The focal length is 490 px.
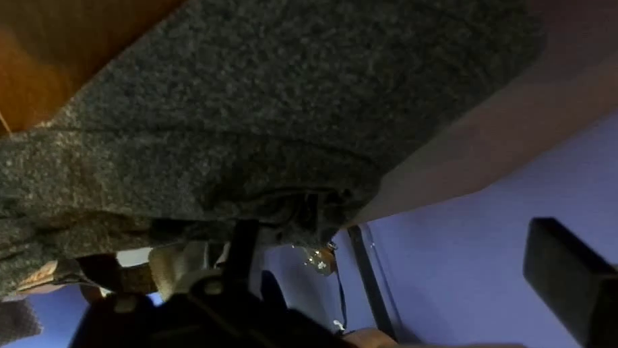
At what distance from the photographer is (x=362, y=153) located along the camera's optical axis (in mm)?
172

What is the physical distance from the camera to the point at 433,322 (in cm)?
75.3

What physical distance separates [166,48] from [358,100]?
0.055 metres

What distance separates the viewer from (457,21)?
130 millimetres

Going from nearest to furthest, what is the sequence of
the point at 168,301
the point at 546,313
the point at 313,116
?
1. the point at 168,301
2. the point at 313,116
3. the point at 546,313

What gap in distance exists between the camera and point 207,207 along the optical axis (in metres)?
0.148

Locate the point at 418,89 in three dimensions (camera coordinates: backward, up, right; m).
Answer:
(-0.149, 0.025, 0.033)

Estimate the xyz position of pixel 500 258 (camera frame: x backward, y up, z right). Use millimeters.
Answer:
(-580, -99, 223)

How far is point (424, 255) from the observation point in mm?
725

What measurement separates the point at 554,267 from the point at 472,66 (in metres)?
0.063

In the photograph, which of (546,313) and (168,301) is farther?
(546,313)

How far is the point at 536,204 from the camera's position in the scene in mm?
508

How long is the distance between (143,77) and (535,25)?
109 mm

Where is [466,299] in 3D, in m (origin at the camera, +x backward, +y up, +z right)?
(-0.657, -0.166, 0.209)

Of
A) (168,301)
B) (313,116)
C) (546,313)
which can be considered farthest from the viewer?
(546,313)

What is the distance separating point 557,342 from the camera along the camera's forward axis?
20.78 inches

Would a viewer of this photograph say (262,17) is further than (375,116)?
No

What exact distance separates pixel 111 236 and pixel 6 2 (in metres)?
0.079

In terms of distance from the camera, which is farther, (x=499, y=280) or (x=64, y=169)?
(x=499, y=280)

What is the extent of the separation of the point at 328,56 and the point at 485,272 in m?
0.545

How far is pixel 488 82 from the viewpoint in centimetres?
15.8

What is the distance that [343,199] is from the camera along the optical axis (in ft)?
0.641

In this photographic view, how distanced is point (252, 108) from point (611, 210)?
40.6 cm
